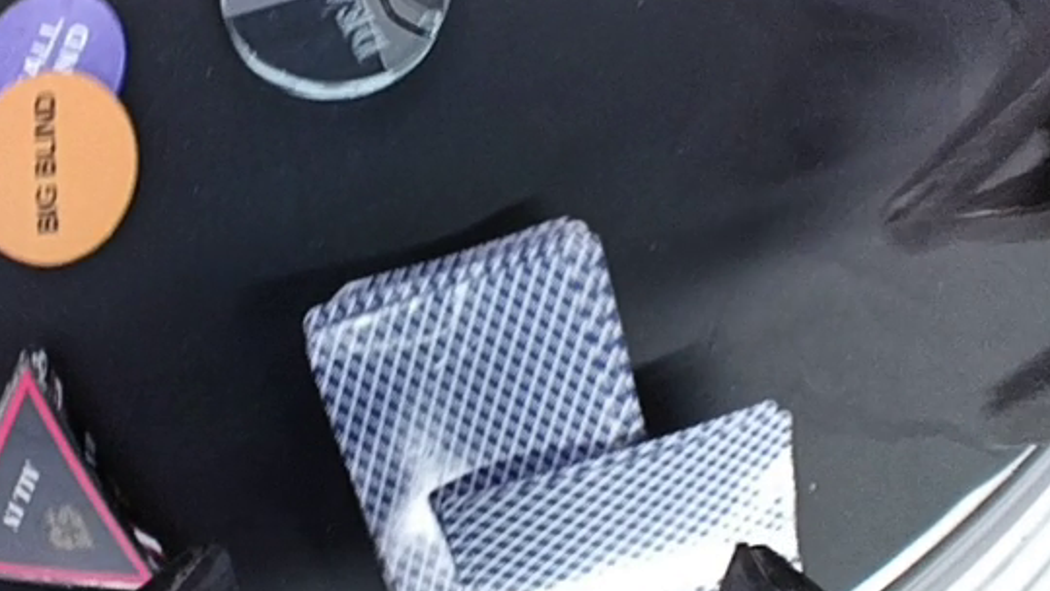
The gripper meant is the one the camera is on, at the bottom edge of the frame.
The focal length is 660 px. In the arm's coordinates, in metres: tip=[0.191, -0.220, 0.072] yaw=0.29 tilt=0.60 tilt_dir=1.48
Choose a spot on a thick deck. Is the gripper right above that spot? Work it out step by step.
Thick deck: pixel (473, 376)
Where the gripper would land: (434, 515)
Error right in the image: about 0.009 m
Error up in the image: about 0.030 m
Image right, in the arm's axes = (cos(yaw), sin(yaw)) = (cos(0.29), sin(0.29)) = (0.958, 0.286)
Image up, in the arm's axes = (-sin(yaw), cos(yaw)) = (-0.286, 0.958)
Move = error right * image right + error up * image up = 0.009 * (0.958, 0.286) + 0.030 * (-0.286, 0.958) = (0.000, 0.031) m
Target = tip + move = (0.191, -0.220) + (0.000, 0.031) = (0.191, -0.189) m
Distance to move = sqrt(0.000^2 + 0.031^2) = 0.031 m
Lined up (within 0.02 m)? 0.031 >= 0.02, so no
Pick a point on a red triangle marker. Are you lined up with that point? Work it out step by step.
Red triangle marker: pixel (35, 483)
Where the gripper would land: (434, 515)
Error right in the image: about -0.095 m
Error up in the image: about -0.001 m
Image right, in the arm's axes = (cos(yaw), sin(yaw)) = (cos(0.29), sin(0.29)) = (0.958, 0.286)
Image up, in the arm's axes = (-sin(yaw), cos(yaw)) = (-0.286, 0.958)
Move = error right * image right + error up * image up = -0.095 * (0.958, 0.286) + (-0.001) * (-0.286, 0.958) = (-0.091, -0.028) m
Target = tip + move = (0.191, -0.220) + (-0.091, -0.028) = (0.100, -0.248) m
Distance to move = sqrt((-0.091)^2 + (-0.028)^2) = 0.095 m
Lined up (within 0.02 m)? 0.095 >= 0.02, so no
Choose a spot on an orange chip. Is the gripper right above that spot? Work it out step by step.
Orange chip: pixel (51, 168)
Where the gripper would land: (434, 515)
Error right in the image: about -0.093 m
Error up in the image: about 0.077 m
Image right, in the arm's axes = (cos(yaw), sin(yaw)) = (cos(0.29), sin(0.29)) = (0.958, 0.286)
Image up, in the arm's axes = (-sin(yaw), cos(yaw)) = (-0.286, 0.958)
Move = error right * image right + error up * image up = -0.093 * (0.958, 0.286) + 0.077 * (-0.286, 0.958) = (-0.111, 0.047) m
Target = tip + move = (0.191, -0.220) + (-0.111, 0.047) = (0.080, -0.173) m
Distance to move = sqrt((-0.111)^2 + 0.047^2) = 0.121 m
Lined up (within 0.02 m)? 0.121 >= 0.02, so no
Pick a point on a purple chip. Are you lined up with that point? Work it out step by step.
Purple chip: pixel (45, 41)
Where the gripper would land: (434, 515)
Error right in the image: about -0.101 m
Error up in the image: about 0.112 m
Image right, in the arm's axes = (cos(yaw), sin(yaw)) = (cos(0.29), sin(0.29)) = (0.958, 0.286)
Image up, in the arm's axes = (-sin(yaw), cos(yaw)) = (-0.286, 0.958)
Move = error right * image right + error up * image up = -0.101 * (0.958, 0.286) + 0.112 * (-0.286, 0.958) = (-0.129, 0.078) m
Target = tip + move = (0.191, -0.220) + (-0.129, 0.078) = (0.062, -0.142) m
Distance to move = sqrt((-0.129)^2 + 0.078^2) = 0.151 m
Lined up (within 0.02 m)? 0.151 >= 0.02, so no
